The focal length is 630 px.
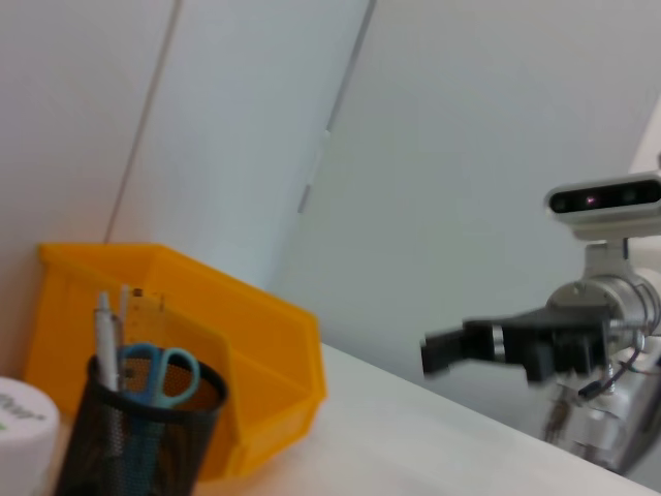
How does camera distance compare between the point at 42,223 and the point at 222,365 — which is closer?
the point at 222,365

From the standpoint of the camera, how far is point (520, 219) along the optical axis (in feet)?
2.703

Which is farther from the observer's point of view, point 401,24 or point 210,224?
point 401,24

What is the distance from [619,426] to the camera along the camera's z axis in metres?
1.701

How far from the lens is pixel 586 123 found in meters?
0.784

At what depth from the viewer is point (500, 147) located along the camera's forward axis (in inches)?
32.15

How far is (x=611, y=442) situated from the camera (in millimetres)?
1710

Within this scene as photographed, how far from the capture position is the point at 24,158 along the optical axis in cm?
44.1

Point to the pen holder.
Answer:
(135,435)

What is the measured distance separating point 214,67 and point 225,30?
3.5 cm

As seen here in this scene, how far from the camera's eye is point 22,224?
463mm

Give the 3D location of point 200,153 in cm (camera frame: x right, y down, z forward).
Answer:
(-12.2, -9.6, 62.7)

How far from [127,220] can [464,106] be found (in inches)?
18.39

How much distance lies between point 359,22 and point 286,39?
18.6 centimetres

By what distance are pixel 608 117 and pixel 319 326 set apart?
473 mm

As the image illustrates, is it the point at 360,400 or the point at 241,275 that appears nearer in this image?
the point at 360,400

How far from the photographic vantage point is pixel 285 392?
0.537m

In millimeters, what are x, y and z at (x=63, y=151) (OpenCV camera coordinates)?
(-192, -73, 469)
